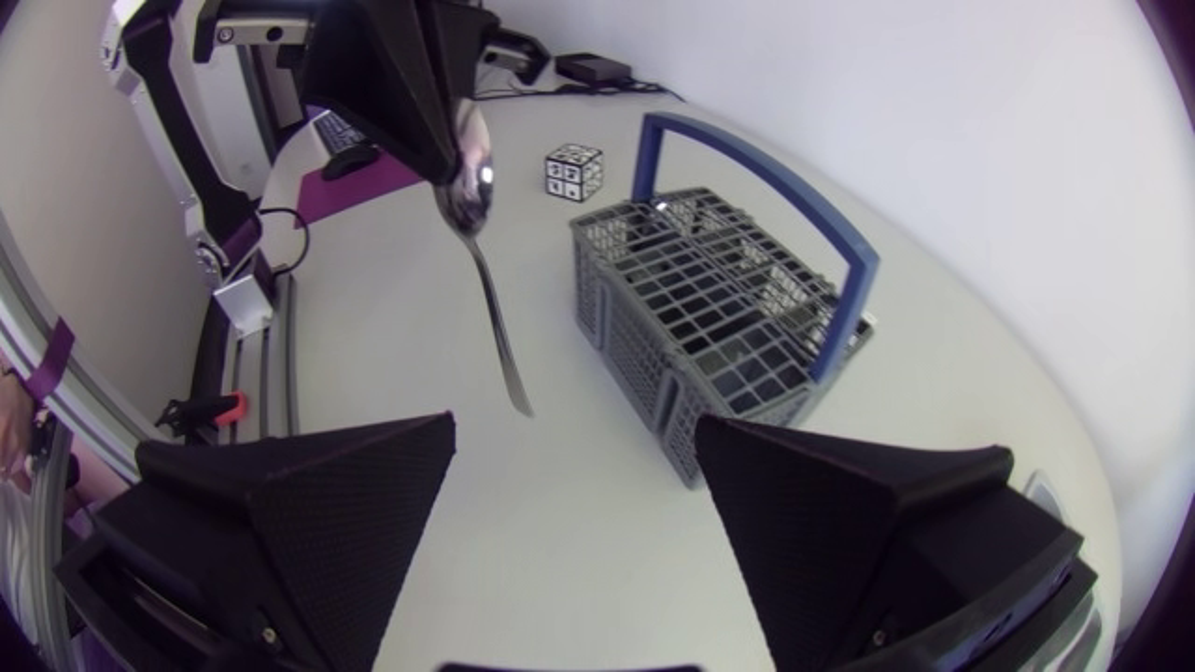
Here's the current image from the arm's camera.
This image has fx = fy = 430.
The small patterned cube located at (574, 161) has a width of 8 centimetres.
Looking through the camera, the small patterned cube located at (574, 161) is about 55 centimetres away.
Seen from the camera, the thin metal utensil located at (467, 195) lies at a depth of 11 centimetres.
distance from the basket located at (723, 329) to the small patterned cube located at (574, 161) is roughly 38 centimetres
